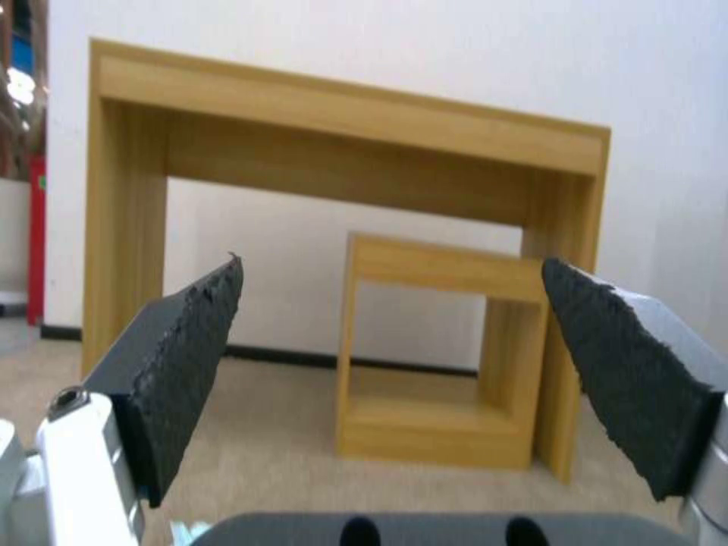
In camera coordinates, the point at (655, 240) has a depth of 167 cm.
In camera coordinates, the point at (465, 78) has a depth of 154 cm.
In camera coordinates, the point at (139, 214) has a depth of 109 cm.
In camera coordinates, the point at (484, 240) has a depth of 162 cm.
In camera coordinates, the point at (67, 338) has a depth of 148 cm.
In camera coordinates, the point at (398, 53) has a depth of 150 cm.
